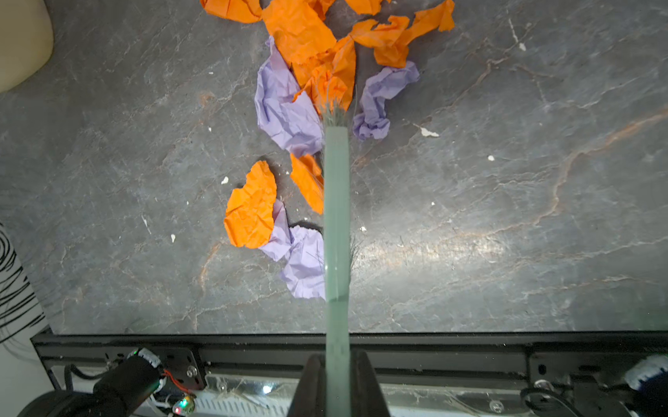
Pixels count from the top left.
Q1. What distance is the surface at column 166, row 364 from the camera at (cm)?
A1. 39.5 centimetres

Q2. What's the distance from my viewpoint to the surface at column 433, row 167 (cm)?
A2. 23.6 centimetres

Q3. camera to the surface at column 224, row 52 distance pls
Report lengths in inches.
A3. 10.7 inches

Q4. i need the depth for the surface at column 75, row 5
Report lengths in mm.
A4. 310 millimetres

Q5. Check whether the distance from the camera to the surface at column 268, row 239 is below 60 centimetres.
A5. Yes

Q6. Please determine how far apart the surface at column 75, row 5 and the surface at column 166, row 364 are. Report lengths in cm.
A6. 45.0 centimetres

